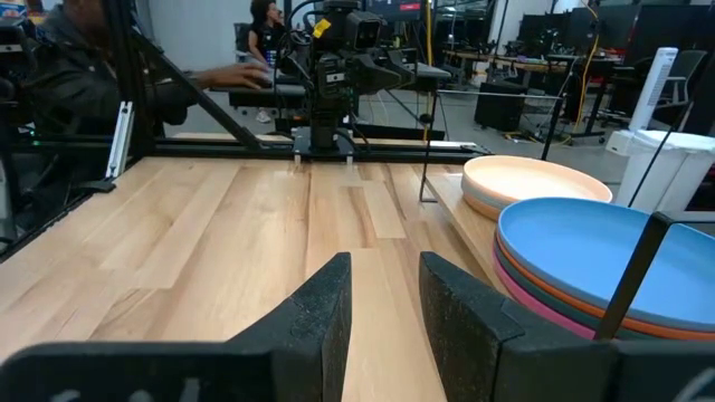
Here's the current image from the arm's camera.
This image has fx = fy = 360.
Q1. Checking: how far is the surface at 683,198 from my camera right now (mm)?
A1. 2098

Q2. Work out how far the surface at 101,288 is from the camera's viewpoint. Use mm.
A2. 371

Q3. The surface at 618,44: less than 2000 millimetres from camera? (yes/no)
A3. No

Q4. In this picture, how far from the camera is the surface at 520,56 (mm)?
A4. 3830

